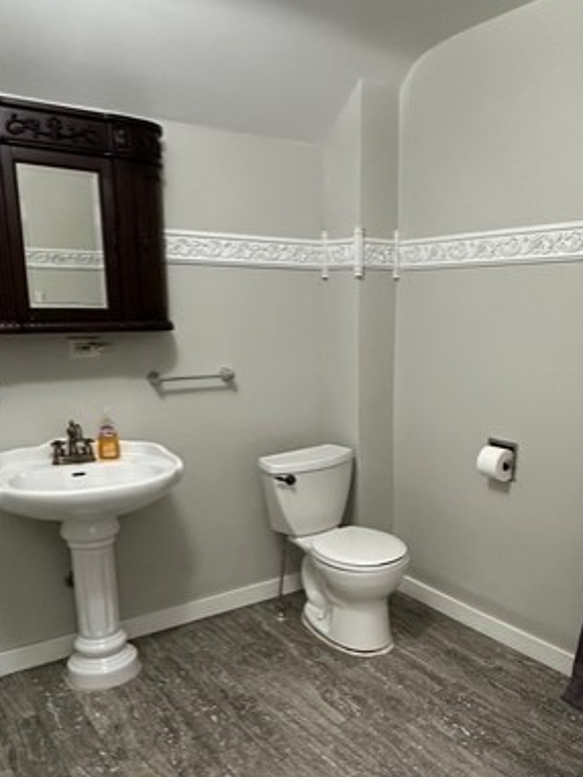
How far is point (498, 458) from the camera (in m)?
2.528
